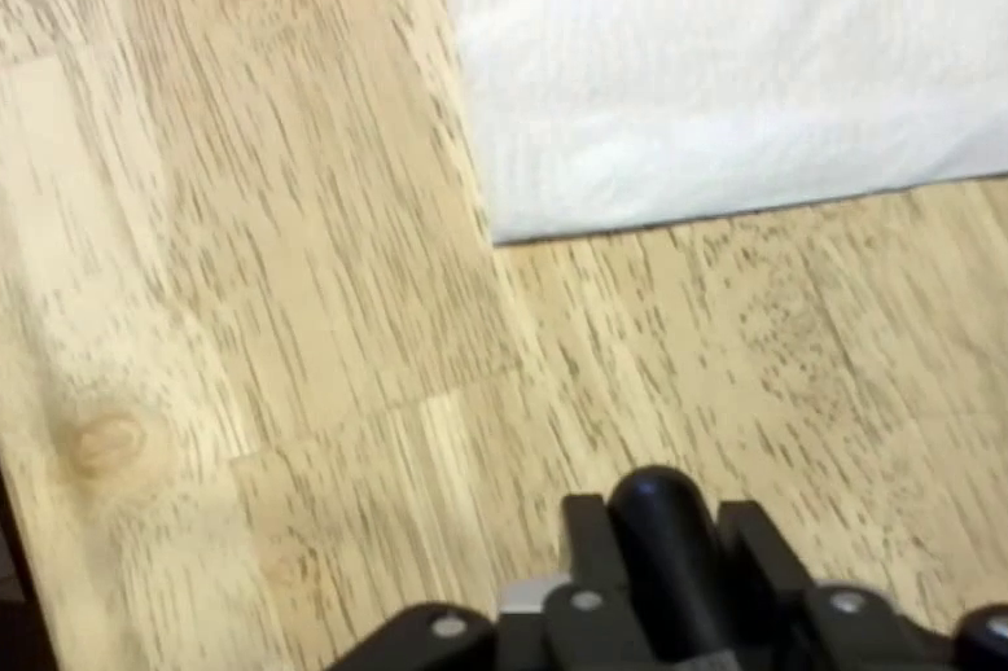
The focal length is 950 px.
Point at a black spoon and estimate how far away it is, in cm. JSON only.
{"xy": [669, 547], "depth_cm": 15.4}
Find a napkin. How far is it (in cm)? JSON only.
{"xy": [774, 121], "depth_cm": 20.9}
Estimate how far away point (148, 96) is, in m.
0.203
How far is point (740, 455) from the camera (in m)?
0.195
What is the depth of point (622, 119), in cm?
20.7
